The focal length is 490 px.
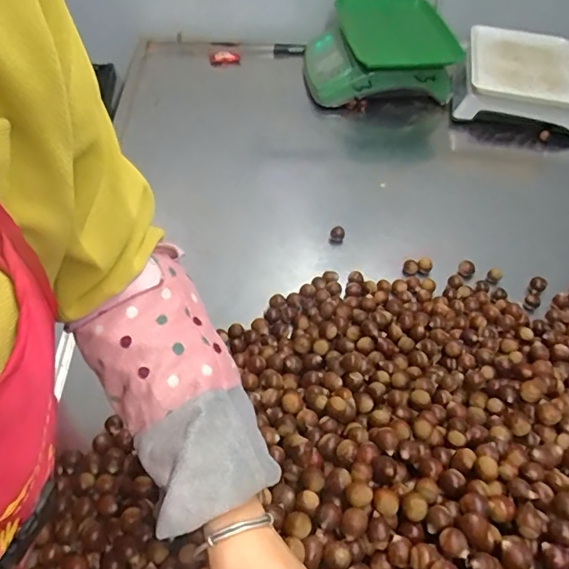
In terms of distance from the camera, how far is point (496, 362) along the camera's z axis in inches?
24.01

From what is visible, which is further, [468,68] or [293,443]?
[468,68]

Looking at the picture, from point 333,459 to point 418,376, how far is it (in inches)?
6.67

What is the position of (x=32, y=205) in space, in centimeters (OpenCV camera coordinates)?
(-13.0, -4.0, 25.4)

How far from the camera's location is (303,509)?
1.455ft

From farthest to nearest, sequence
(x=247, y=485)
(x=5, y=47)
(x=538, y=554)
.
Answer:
(x=538, y=554) → (x=247, y=485) → (x=5, y=47)

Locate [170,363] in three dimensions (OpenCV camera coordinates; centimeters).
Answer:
(-8.3, 5.8, 36.1)

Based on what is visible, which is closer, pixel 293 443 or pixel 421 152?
pixel 293 443

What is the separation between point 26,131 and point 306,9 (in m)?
1.06

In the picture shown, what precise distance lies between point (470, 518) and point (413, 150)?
76.6 centimetres

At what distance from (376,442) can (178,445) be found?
22.4cm

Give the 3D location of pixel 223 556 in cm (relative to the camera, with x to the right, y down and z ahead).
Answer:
(-4.0, 17.8, 32.8)

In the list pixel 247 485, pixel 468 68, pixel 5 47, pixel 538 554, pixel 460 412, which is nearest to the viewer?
pixel 5 47

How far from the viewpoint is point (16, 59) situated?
209 millimetres

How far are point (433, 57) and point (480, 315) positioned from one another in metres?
0.55

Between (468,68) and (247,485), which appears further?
(468,68)

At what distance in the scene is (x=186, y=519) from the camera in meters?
0.33

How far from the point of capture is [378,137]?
1.01 meters

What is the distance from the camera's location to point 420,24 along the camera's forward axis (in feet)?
3.25

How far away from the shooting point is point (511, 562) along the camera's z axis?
1.322 feet

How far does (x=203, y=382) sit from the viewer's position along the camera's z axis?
0.36 meters

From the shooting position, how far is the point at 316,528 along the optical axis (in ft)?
1.41

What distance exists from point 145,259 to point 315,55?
2.790 ft
